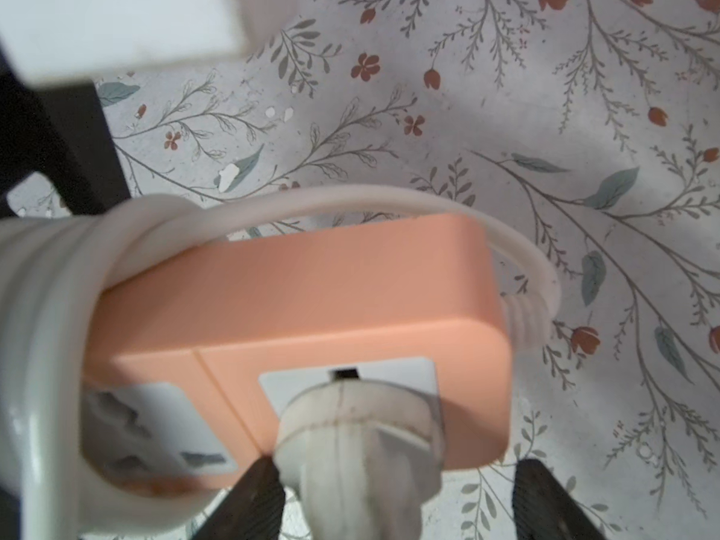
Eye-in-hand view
In the left-right direction, how far is the peach power strip from the fingers? Reply in plain English. -> Laterally, the peach power strip lies away from the gripper tips by 27 mm left.
Based on the wrist camera, what up or down move of the end effector aligns it with the peach power strip? Reply in plain English. -> In the end effector frame, the vertical misalignment between the approach axis and the peach power strip is 43 mm up.
